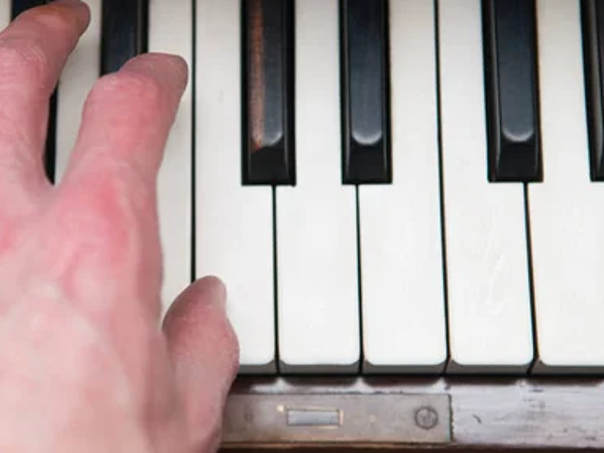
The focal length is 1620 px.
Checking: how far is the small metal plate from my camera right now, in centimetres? 45.4 cm
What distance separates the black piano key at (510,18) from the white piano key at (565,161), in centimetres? 4.4 cm
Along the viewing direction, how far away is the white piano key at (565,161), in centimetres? 45.7 cm
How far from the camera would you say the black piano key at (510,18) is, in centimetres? 46.6 cm
